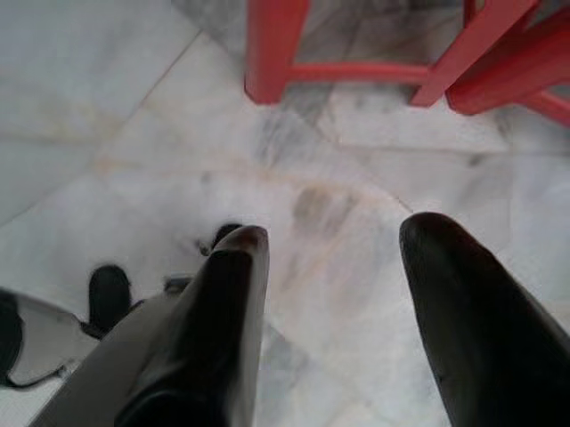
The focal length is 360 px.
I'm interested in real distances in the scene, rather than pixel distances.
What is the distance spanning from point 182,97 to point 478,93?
484 mm

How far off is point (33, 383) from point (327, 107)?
0.54m

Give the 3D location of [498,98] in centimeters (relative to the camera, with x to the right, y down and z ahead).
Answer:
(32.2, -16.9, 54.6)

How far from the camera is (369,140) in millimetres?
623

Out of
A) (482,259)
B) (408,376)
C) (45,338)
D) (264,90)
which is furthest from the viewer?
(408,376)

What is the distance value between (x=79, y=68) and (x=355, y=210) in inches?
20.97

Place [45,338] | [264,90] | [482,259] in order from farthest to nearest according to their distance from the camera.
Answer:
[264,90] > [45,338] > [482,259]

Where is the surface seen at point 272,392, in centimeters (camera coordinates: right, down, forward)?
(-2.5, 32.8, 64.0)

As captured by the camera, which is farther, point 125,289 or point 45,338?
point 125,289

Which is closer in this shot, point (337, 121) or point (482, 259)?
point (482, 259)

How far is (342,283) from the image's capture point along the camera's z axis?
63.3 cm

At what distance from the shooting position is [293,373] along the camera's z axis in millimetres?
638

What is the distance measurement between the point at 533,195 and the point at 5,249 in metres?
0.94

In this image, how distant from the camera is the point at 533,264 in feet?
2.16

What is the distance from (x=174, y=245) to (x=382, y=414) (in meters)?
0.48

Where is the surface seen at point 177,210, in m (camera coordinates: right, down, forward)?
(-0.189, 0.002, 0.623)

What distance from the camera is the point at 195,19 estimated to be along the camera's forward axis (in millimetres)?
609

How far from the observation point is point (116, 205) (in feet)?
2.04

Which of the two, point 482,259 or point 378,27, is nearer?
point 482,259

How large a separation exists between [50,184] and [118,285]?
0.21m

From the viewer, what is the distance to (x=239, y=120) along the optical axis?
24.31 inches

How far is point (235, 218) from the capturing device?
62.7 cm

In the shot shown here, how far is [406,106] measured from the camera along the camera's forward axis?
62.1cm
